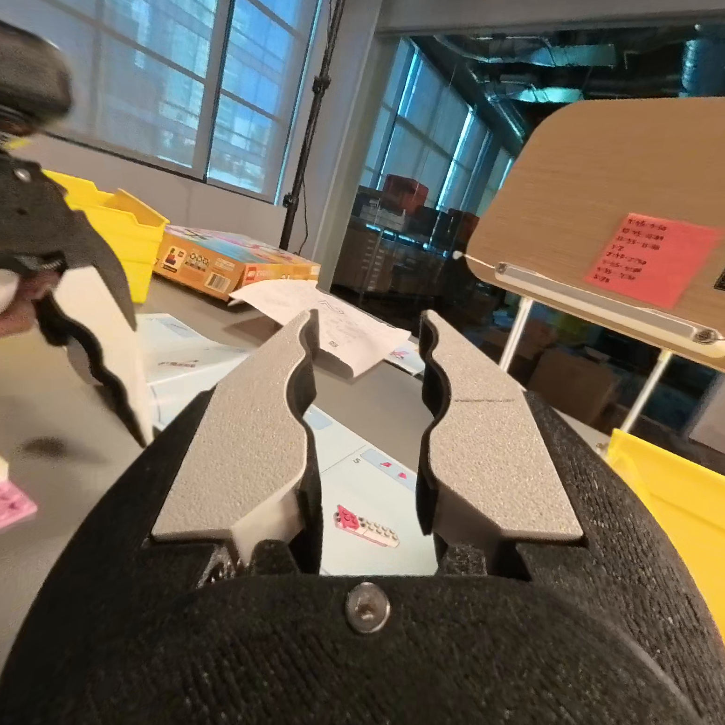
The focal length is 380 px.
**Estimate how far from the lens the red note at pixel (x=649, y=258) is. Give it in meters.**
Approximately 0.339 meters.

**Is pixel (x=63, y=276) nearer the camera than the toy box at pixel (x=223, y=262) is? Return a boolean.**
True

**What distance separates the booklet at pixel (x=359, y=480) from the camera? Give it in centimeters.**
It's roughly 26.7 centimeters from the lens.

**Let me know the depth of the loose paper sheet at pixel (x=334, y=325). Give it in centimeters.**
It's about 49.0 centimeters away.

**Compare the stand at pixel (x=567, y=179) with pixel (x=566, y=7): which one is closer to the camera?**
The nearer one is the stand at pixel (x=567, y=179).

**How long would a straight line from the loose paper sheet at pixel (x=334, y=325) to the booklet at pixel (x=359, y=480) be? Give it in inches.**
They're about 10.3 inches apart.

